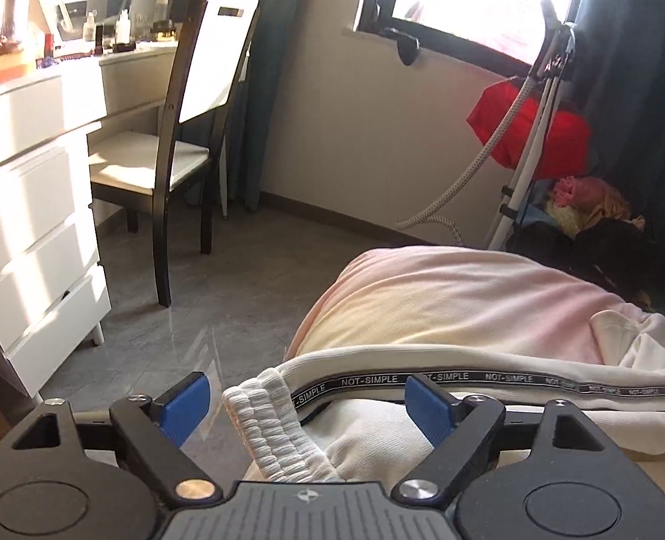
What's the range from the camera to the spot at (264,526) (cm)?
It's about 5 cm away.
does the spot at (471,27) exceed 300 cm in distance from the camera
Nope.
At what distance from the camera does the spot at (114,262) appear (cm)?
Maybe 127 cm.
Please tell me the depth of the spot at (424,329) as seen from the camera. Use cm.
35 cm.
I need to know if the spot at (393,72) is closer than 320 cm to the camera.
Yep.
